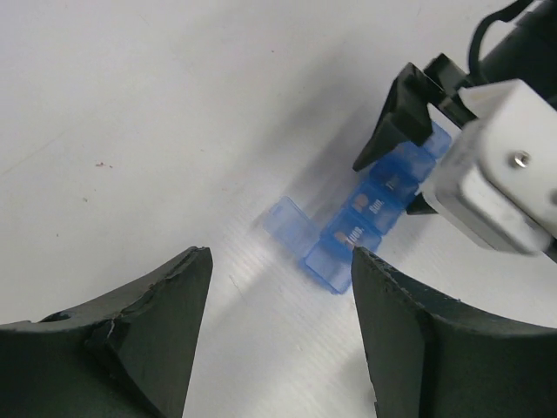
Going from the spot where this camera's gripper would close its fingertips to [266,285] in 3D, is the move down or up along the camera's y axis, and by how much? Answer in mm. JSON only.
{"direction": "down", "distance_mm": 36}

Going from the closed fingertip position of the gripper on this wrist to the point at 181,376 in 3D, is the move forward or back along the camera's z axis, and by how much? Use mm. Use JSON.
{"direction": "back", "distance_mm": 38}

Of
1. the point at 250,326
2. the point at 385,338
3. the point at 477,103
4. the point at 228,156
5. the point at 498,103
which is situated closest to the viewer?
the point at 385,338

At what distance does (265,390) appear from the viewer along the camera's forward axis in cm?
23.9

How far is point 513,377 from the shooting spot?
0.049 m

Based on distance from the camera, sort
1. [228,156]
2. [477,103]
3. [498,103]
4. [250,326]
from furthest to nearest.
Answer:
[228,156], [250,326], [477,103], [498,103]

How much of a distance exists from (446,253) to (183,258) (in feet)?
0.800

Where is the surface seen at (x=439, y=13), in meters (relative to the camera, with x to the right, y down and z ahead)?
(0.164, -0.203, 0.344)

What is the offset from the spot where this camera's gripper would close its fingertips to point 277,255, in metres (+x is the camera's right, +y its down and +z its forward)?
(-0.001, 0.015, 0.111)

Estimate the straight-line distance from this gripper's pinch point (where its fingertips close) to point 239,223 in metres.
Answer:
0.114

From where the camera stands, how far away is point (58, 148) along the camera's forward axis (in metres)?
0.243

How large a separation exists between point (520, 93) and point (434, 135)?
6.89 inches

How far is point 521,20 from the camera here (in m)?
0.174

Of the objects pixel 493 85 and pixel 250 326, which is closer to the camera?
pixel 493 85

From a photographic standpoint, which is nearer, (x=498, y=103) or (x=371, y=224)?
(x=498, y=103)

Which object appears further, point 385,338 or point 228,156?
point 228,156

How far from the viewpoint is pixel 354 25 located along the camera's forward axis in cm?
31.9

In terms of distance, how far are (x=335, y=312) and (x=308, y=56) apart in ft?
0.720

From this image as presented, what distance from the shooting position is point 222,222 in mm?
257

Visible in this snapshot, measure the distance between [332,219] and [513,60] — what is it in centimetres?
14.1

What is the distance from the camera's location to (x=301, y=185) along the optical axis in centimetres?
27.6

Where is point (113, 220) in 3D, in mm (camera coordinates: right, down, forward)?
(-117, 6, 241)

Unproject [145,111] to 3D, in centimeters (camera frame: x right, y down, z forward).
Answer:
(-10.3, -7.7, 26.2)

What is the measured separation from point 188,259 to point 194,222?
133mm

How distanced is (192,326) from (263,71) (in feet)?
0.760

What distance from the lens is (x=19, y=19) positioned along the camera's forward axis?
0.256 m

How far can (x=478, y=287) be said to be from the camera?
0.951ft
